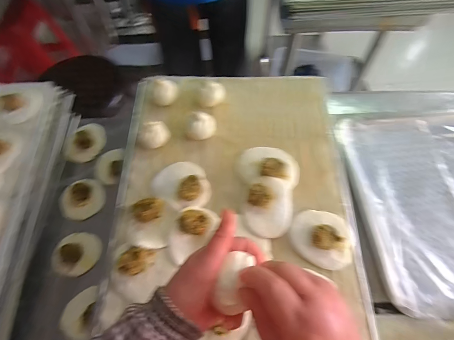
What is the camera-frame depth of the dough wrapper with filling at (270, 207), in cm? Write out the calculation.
Opposite edges: (267, 176), (267, 238)
Actual size across the line of sight ≈ 10.3 cm
Apparent size = 238 - 176 = 62 px
Focal length ≈ 270 px
Depth = focal length · actual size / apparent size = 270 · 10.3 / 62 = 44.9 cm
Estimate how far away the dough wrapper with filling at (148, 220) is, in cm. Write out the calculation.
Opposite edges: (151, 197), (151, 249)
Actual size across the line of sight ≈ 8.3 cm
Apparent size = 249 - 197 = 52 px
Depth = focal length · actual size / apparent size = 270 · 8.3 / 52 = 43.1 cm
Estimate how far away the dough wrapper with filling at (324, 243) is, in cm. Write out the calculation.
Opposite edges: (289, 238), (352, 238)
Actual size across the line of sight ≈ 9.8 cm
Apparent size = 352 - 289 = 63 px
Depth = focal length · actual size / apparent size = 270 · 9.8 / 63 = 42.0 cm
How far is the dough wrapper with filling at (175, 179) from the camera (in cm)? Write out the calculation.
Opposite edges: (150, 186), (211, 186)
Actual size across the line of sight ≈ 10.5 cm
Apparent size = 211 - 150 = 61 px
Depth = focal length · actual size / apparent size = 270 · 10.5 / 61 = 46.5 cm
